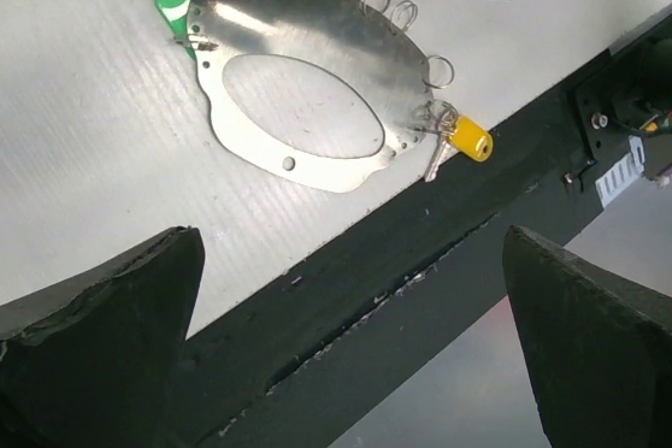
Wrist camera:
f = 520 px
With x increasing rightward, is the step dx from the image centre to the yellow-tagged key near (470, 140) positive?

yes

A gripper heading camera-left to come level with the yellow-tagged key near (470, 140) halts here. Which error is this, overshot or stopped short?

overshot

